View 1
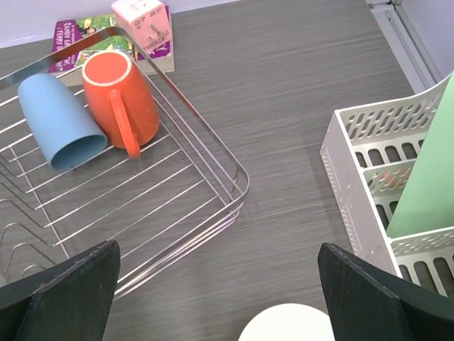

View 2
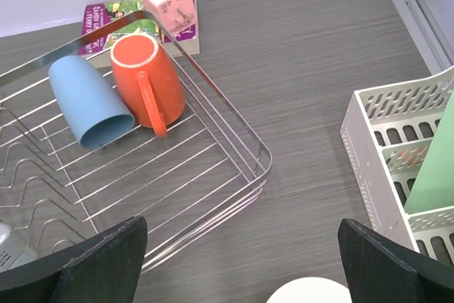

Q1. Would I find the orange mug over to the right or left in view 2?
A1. left

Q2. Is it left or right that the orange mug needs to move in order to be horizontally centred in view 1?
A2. right

